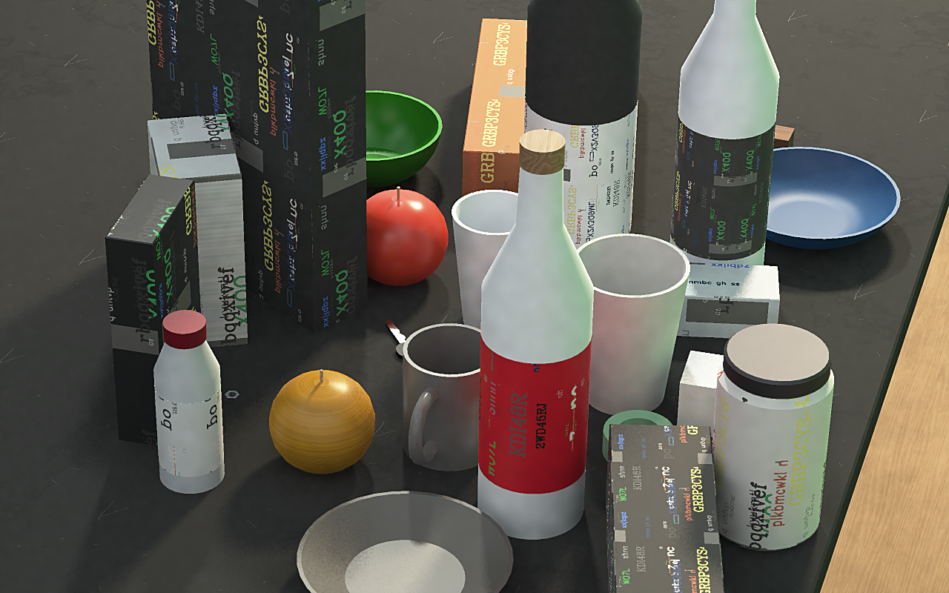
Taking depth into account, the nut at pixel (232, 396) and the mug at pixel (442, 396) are 0.19 metres apart.
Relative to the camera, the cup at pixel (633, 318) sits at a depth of 2.01 metres.
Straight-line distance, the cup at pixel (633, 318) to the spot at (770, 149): 0.22 metres.
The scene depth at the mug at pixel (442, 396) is 1.98 metres.
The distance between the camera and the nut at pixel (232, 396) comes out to 2.09 metres.
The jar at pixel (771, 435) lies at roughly 1.88 metres from the camera.
